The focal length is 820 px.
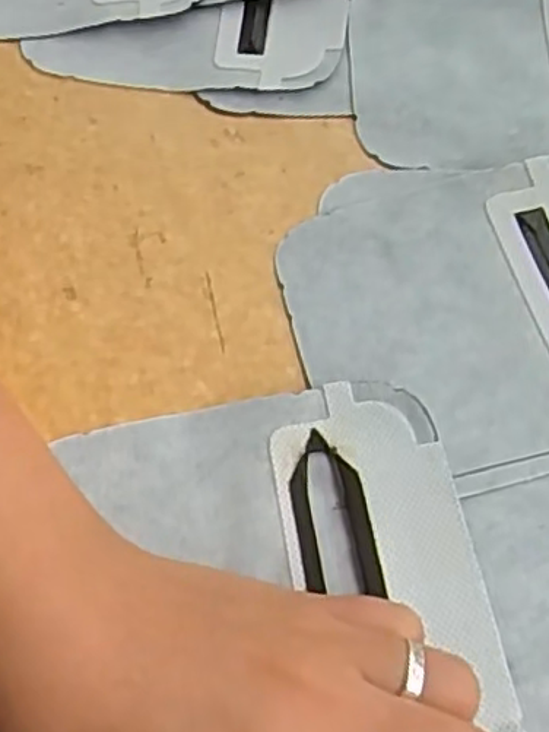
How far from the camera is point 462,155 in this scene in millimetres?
300

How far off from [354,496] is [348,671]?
62 millimetres

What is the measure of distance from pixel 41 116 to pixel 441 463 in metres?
0.194

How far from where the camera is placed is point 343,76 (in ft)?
1.026

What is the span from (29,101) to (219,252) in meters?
0.099

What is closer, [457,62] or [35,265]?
[35,265]

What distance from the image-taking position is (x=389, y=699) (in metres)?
0.198

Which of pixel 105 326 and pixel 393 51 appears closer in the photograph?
pixel 105 326

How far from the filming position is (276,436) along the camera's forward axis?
0.849ft

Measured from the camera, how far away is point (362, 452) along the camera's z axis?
25.5 cm

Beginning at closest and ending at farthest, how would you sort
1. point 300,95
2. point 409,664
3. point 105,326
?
point 409,664
point 105,326
point 300,95

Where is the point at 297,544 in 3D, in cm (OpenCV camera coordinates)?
(0.6, 5.1, 24.9)

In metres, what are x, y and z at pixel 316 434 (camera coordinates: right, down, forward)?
(0.013, 0.021, 0.258)

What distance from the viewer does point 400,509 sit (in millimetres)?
249

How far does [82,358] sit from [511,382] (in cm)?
13.9

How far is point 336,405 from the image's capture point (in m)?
0.260

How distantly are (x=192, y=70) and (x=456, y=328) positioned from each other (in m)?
0.143

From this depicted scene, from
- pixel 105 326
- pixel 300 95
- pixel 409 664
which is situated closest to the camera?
pixel 409 664

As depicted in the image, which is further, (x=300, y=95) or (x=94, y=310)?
(x=300, y=95)

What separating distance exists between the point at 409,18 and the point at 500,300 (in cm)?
12.6

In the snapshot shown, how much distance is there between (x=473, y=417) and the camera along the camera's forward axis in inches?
10.37

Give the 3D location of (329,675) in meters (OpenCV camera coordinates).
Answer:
(0.012, 0.069, 0.197)

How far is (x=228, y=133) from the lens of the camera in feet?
1.003
